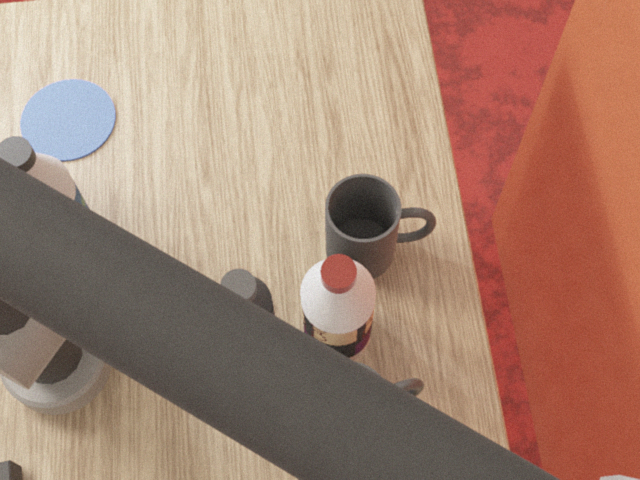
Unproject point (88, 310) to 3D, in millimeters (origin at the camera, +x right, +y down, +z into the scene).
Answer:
(-102, 31, 387)

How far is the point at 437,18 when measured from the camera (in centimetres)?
196.0

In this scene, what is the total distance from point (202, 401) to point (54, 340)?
0.38 m

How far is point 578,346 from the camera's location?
4.204 feet

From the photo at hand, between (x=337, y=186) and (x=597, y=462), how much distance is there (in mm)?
685

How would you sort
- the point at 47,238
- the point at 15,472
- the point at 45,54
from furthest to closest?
the point at 45,54 → the point at 15,472 → the point at 47,238

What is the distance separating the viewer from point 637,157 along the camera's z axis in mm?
999

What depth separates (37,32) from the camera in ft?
3.30

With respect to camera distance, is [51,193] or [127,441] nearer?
[51,193]

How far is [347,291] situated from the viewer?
0.72 meters

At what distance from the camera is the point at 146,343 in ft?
1.26

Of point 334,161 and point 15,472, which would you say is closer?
point 15,472

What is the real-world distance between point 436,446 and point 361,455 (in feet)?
0.10

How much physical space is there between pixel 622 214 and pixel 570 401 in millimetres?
401

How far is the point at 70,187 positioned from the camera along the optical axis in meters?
0.78

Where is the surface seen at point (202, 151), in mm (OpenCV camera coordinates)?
(-126, -95, 940)

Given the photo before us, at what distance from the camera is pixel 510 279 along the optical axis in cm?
164.8
